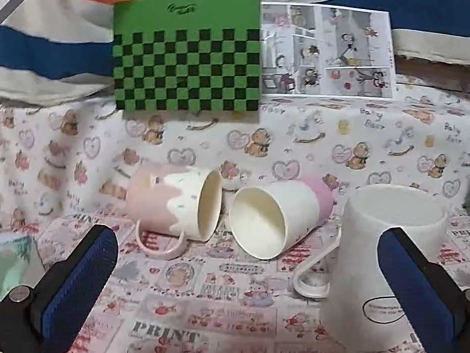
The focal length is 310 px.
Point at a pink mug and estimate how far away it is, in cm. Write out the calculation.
Position in the image: (174, 205)
Opposite edges: (167, 259), (177, 165)
Size in pixels = √((177 - 167)² + (259 - 165)²) = 95 px
Real size ≈ 10.1 cm
Depth = focal length × real size / size in pixels = 310 × 10.1 / 95 = 33.0 cm
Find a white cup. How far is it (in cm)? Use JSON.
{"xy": [360, 264], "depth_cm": 17.8}
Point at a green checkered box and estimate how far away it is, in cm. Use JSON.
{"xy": [189, 57], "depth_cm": 33.3}
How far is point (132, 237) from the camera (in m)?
0.34
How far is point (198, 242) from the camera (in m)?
0.34
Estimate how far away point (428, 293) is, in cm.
6.6
